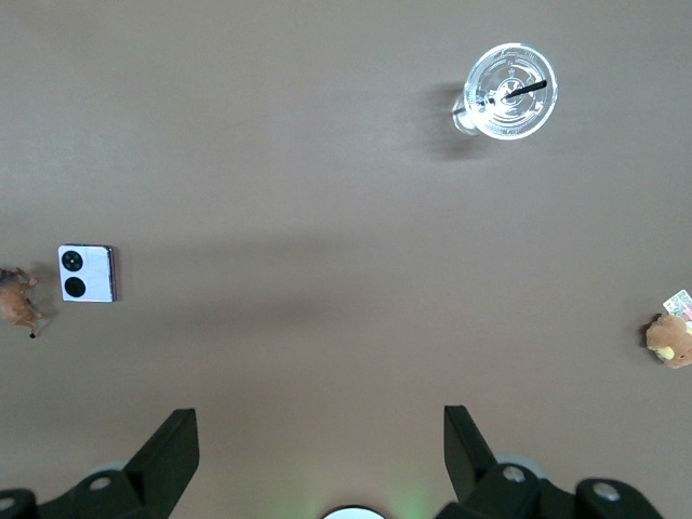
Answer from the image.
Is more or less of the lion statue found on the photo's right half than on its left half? less
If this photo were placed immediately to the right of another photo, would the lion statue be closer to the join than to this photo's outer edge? yes
